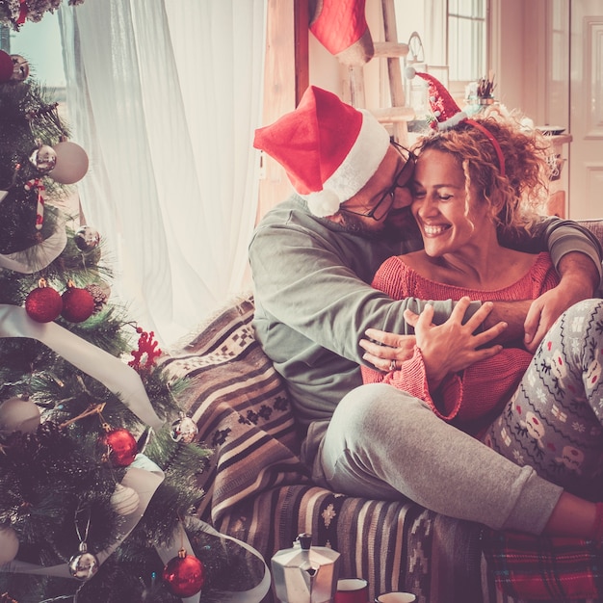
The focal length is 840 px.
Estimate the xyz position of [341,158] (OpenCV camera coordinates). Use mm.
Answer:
(89, -320, 1874)

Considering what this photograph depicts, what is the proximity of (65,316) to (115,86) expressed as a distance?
1.15 metres

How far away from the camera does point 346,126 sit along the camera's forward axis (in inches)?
75.4

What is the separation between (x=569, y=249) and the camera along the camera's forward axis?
1843 mm

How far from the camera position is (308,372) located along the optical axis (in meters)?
1.86

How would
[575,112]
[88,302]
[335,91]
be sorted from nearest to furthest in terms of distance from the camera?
[88,302] → [335,91] → [575,112]

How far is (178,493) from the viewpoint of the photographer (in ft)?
4.07

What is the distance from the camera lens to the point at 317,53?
11.9 feet

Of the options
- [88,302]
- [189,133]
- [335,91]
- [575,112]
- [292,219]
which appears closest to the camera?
[88,302]

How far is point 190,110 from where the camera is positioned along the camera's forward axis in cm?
258

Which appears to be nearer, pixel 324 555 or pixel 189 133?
pixel 324 555

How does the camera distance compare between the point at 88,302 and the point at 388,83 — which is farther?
the point at 388,83

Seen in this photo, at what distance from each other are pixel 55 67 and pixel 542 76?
4415 mm

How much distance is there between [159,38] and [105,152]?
39 centimetres

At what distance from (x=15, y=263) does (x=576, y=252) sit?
4.02 ft

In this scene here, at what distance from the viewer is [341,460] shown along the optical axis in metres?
1.56

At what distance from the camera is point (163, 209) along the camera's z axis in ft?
7.94

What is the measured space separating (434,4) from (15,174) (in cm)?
402

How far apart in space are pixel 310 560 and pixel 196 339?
0.79 meters

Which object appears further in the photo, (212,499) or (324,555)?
(212,499)

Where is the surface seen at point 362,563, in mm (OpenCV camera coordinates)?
(110, 469, 1503)

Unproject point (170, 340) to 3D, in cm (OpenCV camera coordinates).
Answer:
(-38, 11, 243)

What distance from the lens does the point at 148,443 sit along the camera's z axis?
1292mm
